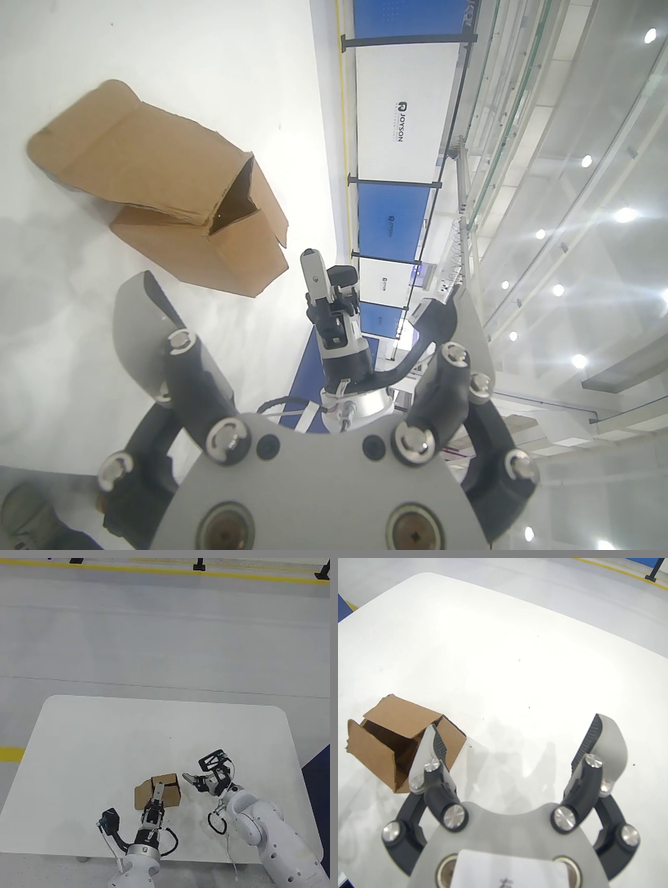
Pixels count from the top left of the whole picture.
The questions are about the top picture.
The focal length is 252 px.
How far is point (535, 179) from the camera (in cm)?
512.5
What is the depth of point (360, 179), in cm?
331.0
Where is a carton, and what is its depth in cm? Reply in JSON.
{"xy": [157, 156], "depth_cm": 14.7}
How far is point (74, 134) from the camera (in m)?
0.130
